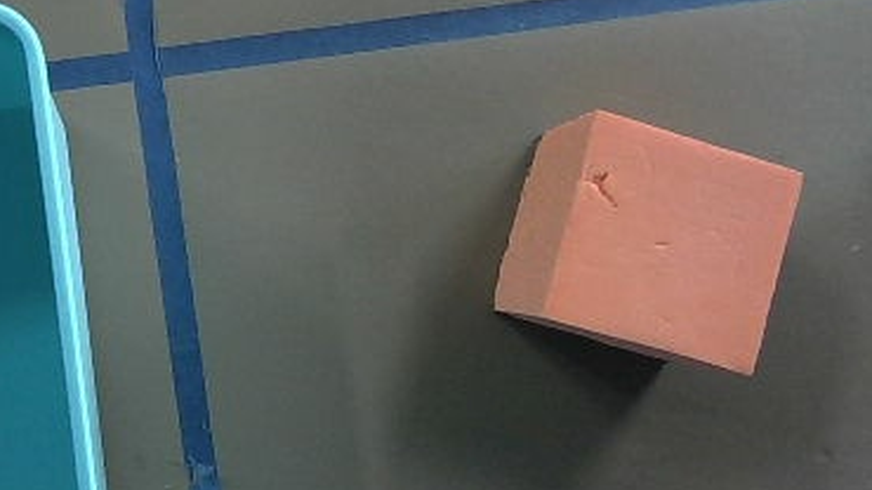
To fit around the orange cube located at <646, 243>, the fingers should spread 78mm.
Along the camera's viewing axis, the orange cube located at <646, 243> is 309mm out.
